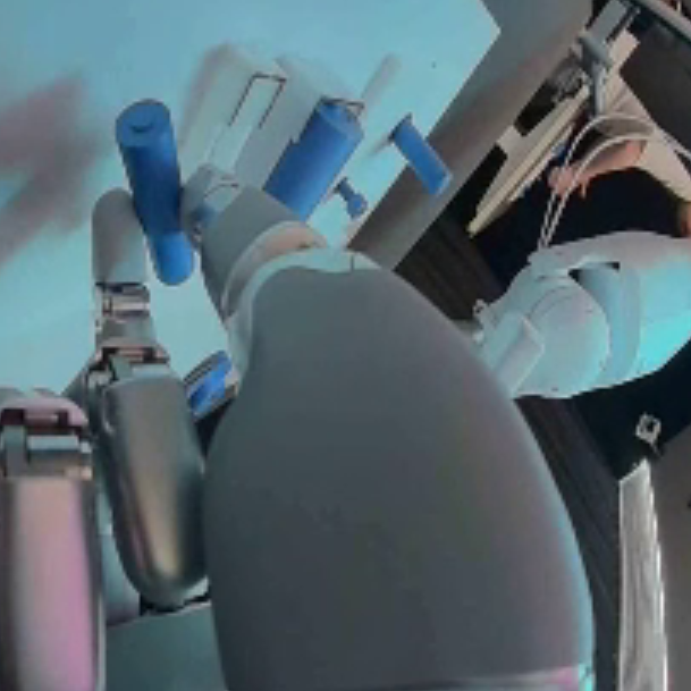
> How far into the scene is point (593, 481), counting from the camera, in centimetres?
It's about 258.7 cm away.
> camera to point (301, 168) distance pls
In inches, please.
Roughly 6.9 in from the viewpoint.
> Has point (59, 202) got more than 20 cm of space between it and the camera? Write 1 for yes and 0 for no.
0
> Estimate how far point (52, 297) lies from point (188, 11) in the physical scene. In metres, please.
Looks like 0.099 m.
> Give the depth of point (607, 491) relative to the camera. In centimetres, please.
It's about 271.1 cm away.
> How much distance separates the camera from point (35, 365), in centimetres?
It's 16.5 cm away.
